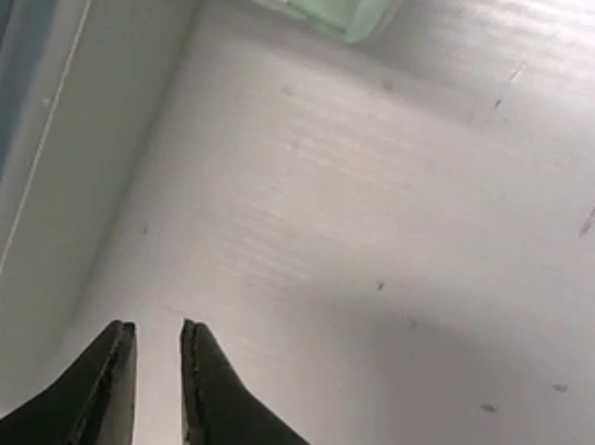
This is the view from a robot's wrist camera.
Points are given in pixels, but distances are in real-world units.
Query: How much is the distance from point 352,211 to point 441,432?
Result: Roughly 7.9 centimetres.
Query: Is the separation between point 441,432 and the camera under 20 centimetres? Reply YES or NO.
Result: NO.
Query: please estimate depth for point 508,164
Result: The depth is 23.4 centimetres.
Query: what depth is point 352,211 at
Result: Somewhere near 24.6 centimetres.
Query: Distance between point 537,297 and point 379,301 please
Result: Around 4.7 centimetres.
